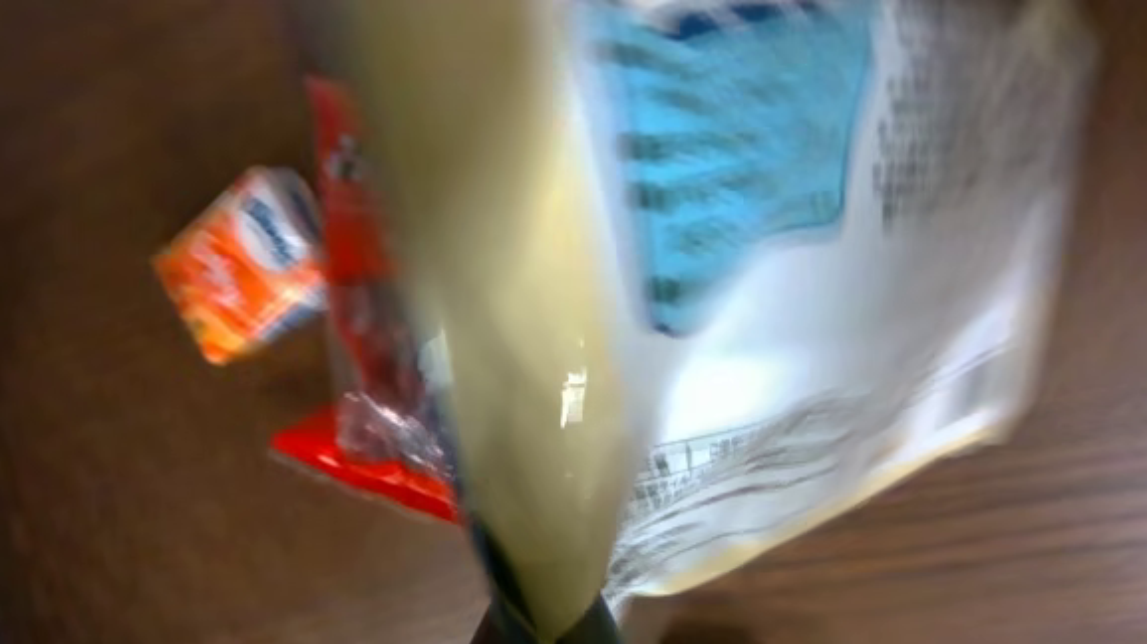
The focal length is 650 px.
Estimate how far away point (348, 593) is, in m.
0.300
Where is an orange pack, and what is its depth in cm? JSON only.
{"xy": [237, 267], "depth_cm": 26.5}
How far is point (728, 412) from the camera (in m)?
0.224
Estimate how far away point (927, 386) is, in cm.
21.9
